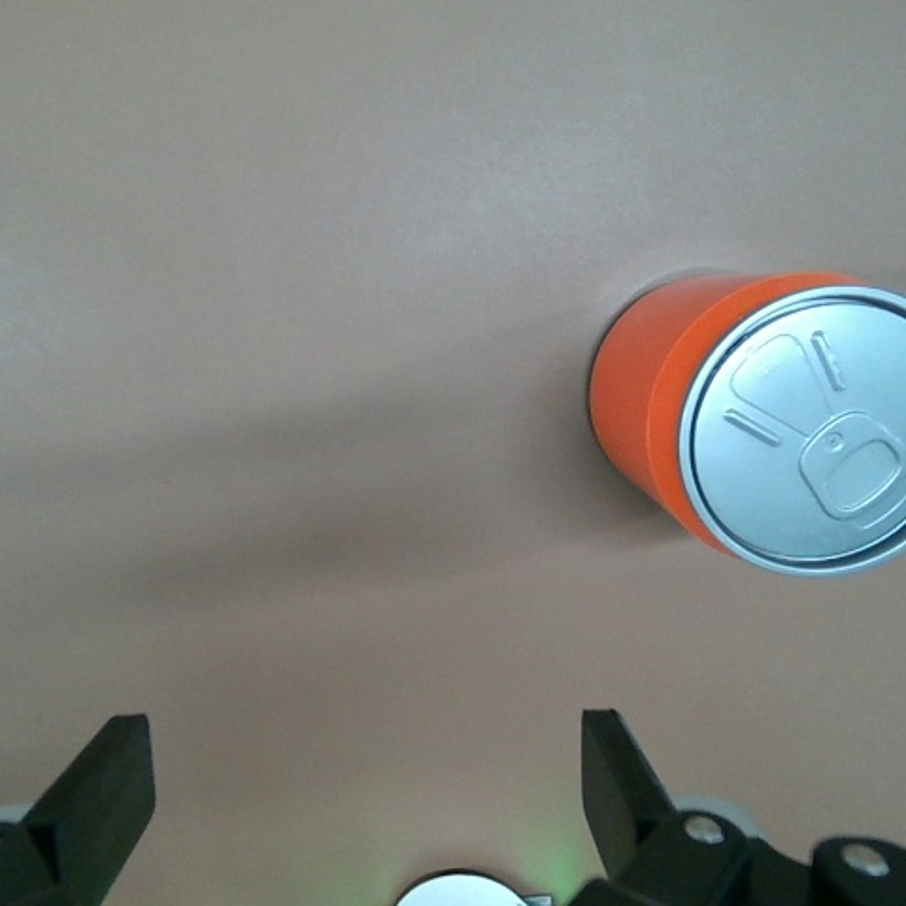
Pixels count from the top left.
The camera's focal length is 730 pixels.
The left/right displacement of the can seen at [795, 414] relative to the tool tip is 22.2 centimeters to the right.
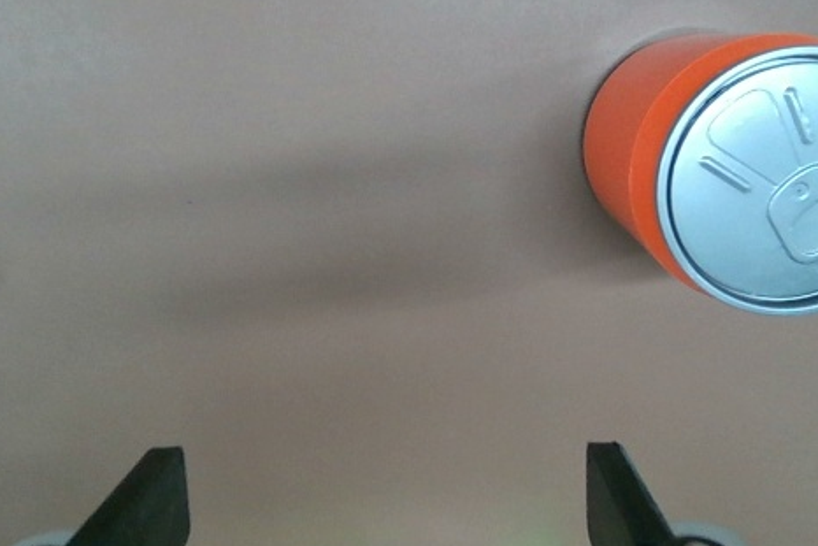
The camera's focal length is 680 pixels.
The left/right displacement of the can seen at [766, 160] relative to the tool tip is 21.1 centimeters to the right.
